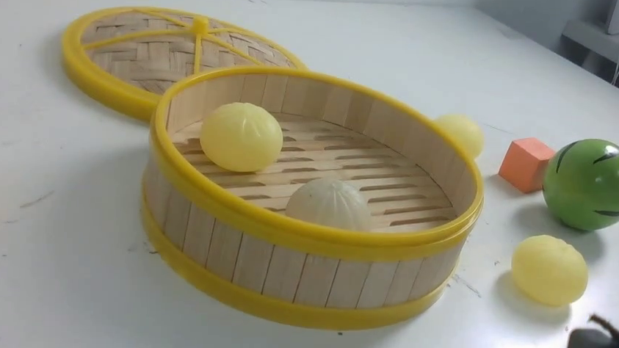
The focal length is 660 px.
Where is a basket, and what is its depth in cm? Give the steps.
Location: (308, 274)
Edges: (150, 154), (462, 245)
Size in the image = sqrt((462 - 150)**2 + (245 - 154)**2) = 325 px
Actual size ~ 19.6 cm
Distance from the camera = focal length * actual size / size in the image = 660 * 19.6 / 325 = 39.8 cm
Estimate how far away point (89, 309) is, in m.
0.35
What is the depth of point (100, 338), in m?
0.34
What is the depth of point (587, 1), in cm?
135.3
